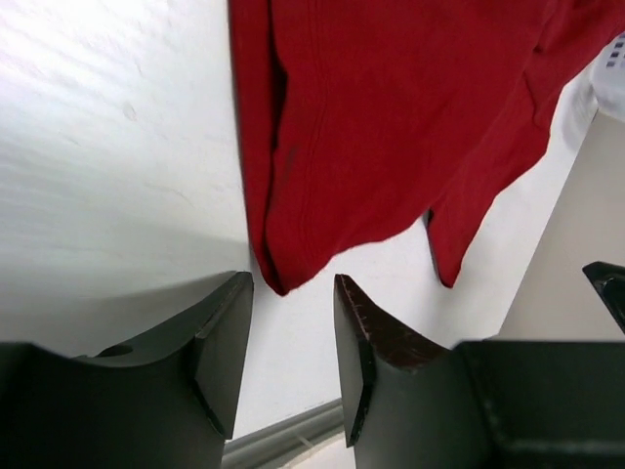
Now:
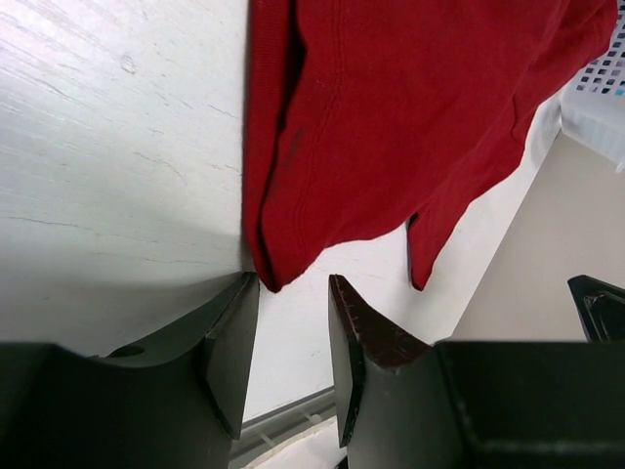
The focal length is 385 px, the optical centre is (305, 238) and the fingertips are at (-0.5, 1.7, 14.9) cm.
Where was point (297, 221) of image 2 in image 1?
[302, 230]
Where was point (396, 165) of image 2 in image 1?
[399, 168]
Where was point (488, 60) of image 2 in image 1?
[484, 55]
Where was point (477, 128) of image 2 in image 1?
[481, 124]
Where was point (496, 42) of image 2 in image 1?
[490, 37]
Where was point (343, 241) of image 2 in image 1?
[354, 245]
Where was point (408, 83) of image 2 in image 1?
[399, 91]
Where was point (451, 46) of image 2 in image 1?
[441, 50]
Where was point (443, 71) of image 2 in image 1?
[436, 73]
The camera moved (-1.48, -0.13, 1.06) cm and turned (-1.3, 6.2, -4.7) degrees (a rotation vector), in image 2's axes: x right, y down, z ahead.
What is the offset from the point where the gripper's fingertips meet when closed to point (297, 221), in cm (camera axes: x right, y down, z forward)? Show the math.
Same point in image 1: (302, 230)
Lens distortion: small
Without the rotation = (302, 230) rotated by (1.3, -6.2, 4.7) degrees = (261, 219)
Disparity in x = 261 - 297 = -36 px
Pixels from centre = 261 - 305 = -44 px
Depth = (focal length × move right - pixels from centre × move ahead) / disparity = (385 × (-1.48) - (-44) × 1.06) / (-36) = (-569.8 - (-46.64)) / (-36) = -523.16 / (-36) = 14.5 cm
Right of the camera = (x - centre x) × depth / focal length = (297 - 305) × 14.5 / 385 = -0.3 cm
Down from the camera = (y - centre y) × depth / focal length = (221 - 238) × 14.5 / 385 = -0.6 cm
From the fingertips = (right, down, depth) - fingertips = (-0.3, -0.6, 14.5) - (-0.5, 1.7, 14.9) = (0.2, -2.3, -0.4) cm
Between the fingers? maybe
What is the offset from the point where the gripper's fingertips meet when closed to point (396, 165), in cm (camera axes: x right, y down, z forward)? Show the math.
Same point in image 1: (399, 168)
Lens distortion: small
Without the rotation = (399, 168) rotated by (1.3, -6.2, 4.7) degrees = (362, 167)
Disparity in x = 362 - 396 = -34 px
Pixels from centre = 362 - 305 = 57 px
Depth = (focal length × move right - pixels from centre × move ahead) / disparity = (385 × (-1.48) - 57 × 1.06) / (-34) = (-569.8 - 60.42) / (-34) = -630.22 / (-34) = 18.5 cm
Right of the camera = (x - centre x) × depth / focal length = (396 - 305) × 18.5 / 385 = 4.4 cm
Down from the camera = (y - centre y) × depth / focal length = (165 - 238) × 18.5 / 385 = -3.5 cm
From the fingertips = (right, down, depth) - fingertips = (4.4, -3.5, 18.5) - (-0.5, 1.7, 14.9) = (4.9, -5.2, 3.6) cm
Between the fingers? no
